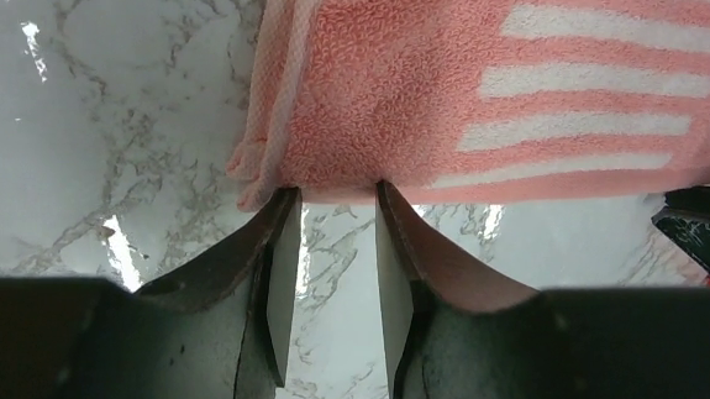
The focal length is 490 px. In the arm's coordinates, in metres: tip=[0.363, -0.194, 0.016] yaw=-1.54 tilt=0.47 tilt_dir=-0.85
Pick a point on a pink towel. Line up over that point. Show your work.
Pink towel: pixel (497, 22)
Going straight down, the gripper lands at: (332, 191)
Offset right in the picture ≈ 0.051 m
Offset up in the picture ≈ 0.047 m
Picture right, in the arm's axes = (cos(yaw), sin(yaw)) = (cos(-1.54), sin(-1.54)) = (0.031, -1.000)
Picture up, in the arm's axes = (-sin(yaw), cos(yaw)) = (1.000, 0.031)
Move = offset right × picture right + offset up × picture up = 0.051 × (0.031, -1.000) + 0.047 × (1.000, 0.031) = (0.049, -0.050) m
Goal = tip + move = (0.363, -0.194) + (0.049, -0.050) = (0.412, -0.244) m
Distance to move = √(0.049² + (-0.050)²) = 0.070 m
Lined up before moving (within 0.02 m)? 0.070 ≥ 0.02, so no
